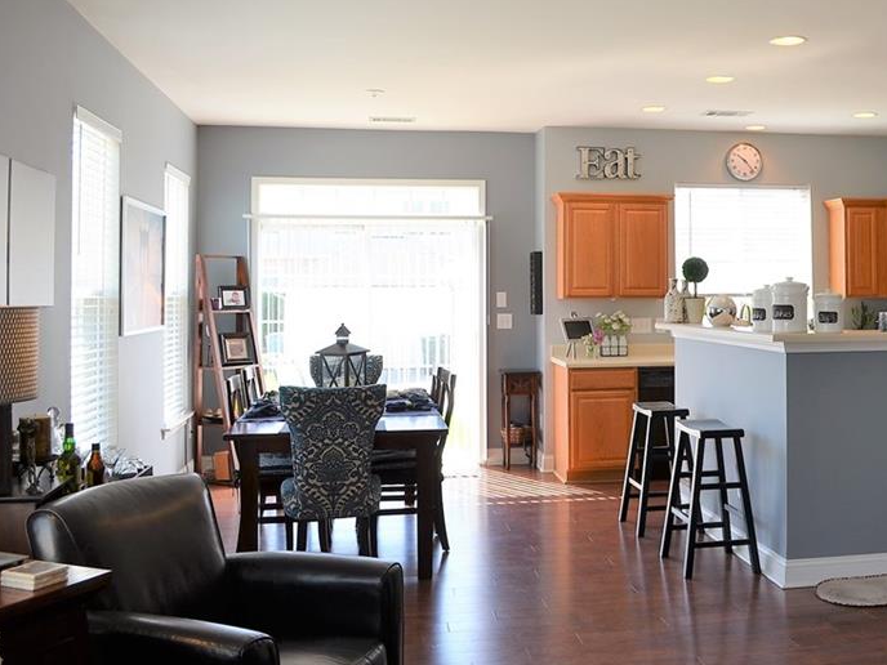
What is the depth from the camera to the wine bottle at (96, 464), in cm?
303.0
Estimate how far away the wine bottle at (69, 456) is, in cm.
352.0
